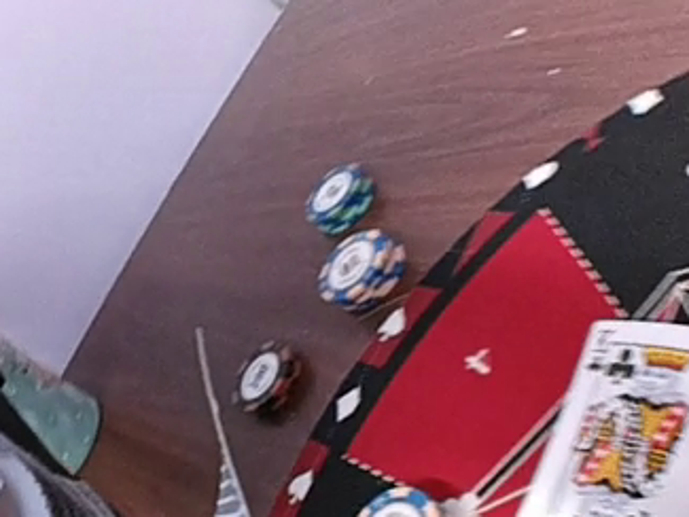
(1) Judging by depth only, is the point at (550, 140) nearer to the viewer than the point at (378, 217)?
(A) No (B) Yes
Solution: B
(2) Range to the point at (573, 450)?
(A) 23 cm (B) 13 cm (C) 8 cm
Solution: A
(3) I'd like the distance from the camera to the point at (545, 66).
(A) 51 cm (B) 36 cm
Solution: B
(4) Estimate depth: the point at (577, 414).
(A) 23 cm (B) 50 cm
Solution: A
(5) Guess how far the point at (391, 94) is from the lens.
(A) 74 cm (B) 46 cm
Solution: B
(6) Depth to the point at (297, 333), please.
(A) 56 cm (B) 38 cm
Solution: B
